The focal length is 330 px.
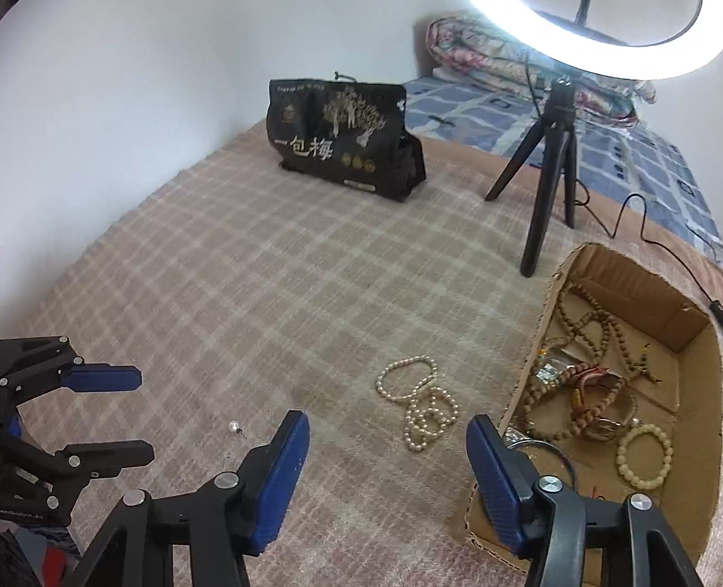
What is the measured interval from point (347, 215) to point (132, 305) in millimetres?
278

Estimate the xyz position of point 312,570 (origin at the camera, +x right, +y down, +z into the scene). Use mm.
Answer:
(-35, 171, 152)

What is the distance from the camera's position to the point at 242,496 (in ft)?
0.223

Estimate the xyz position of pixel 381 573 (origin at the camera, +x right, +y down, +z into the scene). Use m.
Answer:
(0.009, 0.168, 0.147)

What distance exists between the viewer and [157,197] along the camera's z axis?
19.12 inches

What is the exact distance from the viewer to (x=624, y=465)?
15.9 centimetres

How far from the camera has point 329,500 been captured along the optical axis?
183 mm

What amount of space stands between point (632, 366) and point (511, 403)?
15.4 cm

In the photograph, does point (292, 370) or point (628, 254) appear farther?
point (628, 254)

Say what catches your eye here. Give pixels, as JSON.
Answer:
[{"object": "necklace", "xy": [420, 403]}, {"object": "white bead bracelet", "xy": [643, 455]}, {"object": "box", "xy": [701, 381]}]

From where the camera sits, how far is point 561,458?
0.176 meters

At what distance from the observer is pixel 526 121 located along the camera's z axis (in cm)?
67.1

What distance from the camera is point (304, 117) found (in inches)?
15.89

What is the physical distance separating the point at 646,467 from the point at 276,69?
87.0 centimetres

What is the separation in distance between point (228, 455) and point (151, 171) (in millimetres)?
532

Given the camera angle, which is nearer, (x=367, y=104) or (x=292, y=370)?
(x=292, y=370)

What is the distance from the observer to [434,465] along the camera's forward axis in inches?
7.60
